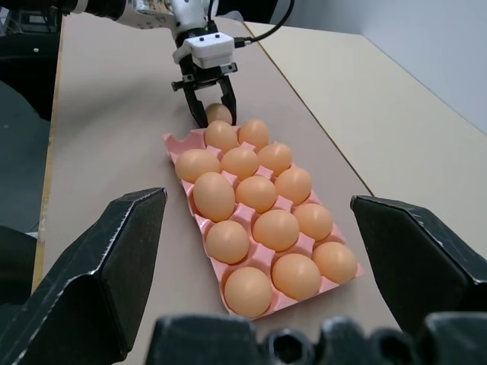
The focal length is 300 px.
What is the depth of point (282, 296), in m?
0.249
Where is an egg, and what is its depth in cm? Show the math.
Location: (297, 277)
Edge pixels: (274, 265), (320, 288)
Apparent size = sqrt((320 - 274)**2 + (288 - 265)**2) = 51 px
Actual size ~ 4.3 cm
Distance = focal length * actual size / apparent size = 300 * 4.3 / 51 = 25.3 cm
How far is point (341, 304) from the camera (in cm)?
28.2
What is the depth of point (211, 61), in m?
0.355
